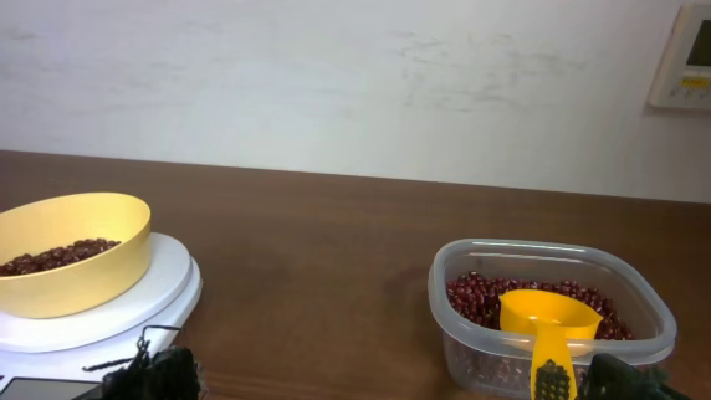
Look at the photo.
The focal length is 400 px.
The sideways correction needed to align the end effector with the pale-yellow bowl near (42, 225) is 0.290 m left.
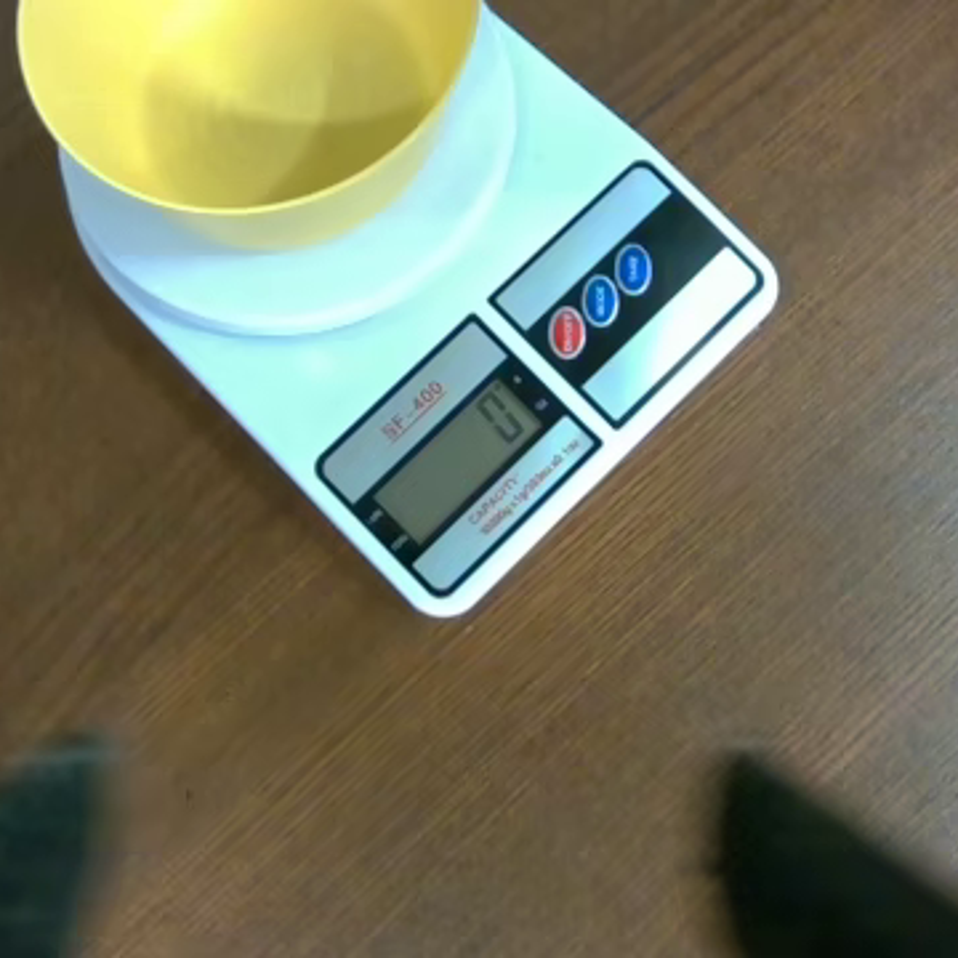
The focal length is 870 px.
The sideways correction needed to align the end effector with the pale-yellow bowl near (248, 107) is 0.051 m left.
